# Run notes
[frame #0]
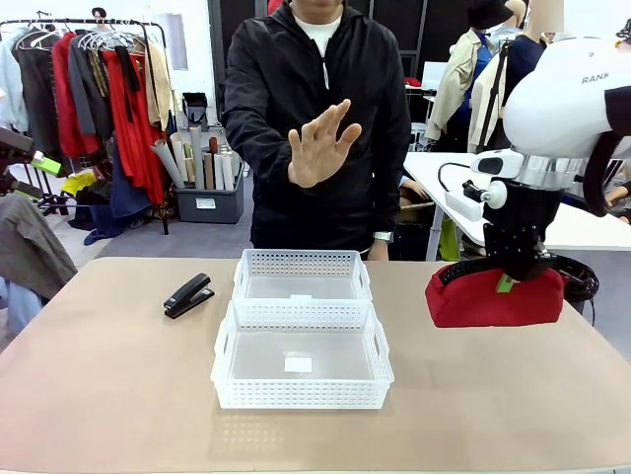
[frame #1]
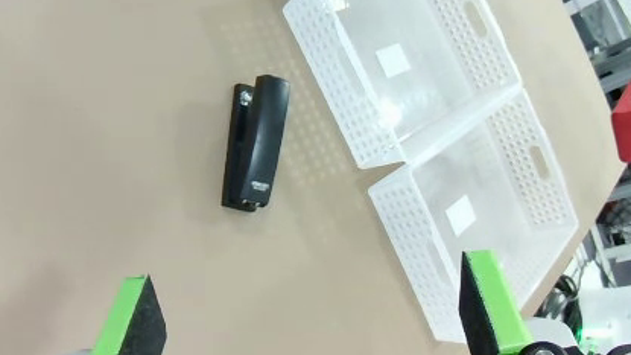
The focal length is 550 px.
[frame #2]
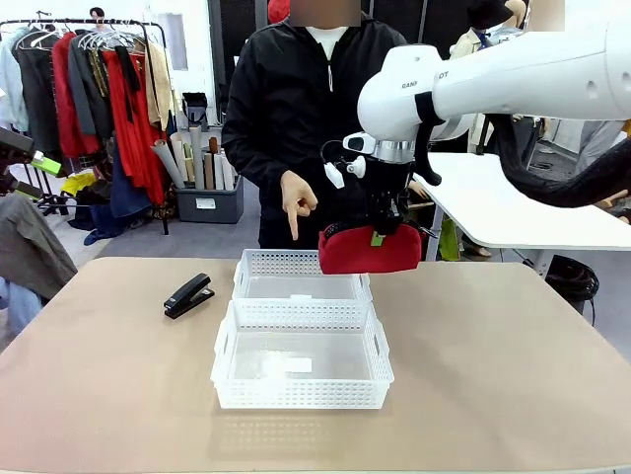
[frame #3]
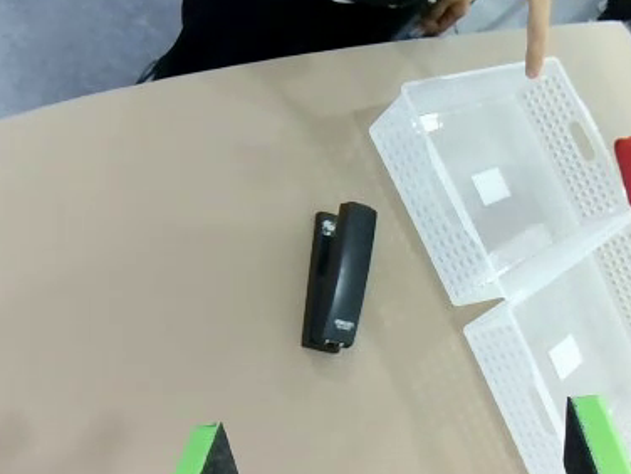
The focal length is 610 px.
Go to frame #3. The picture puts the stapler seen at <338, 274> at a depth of 46.2 cm.
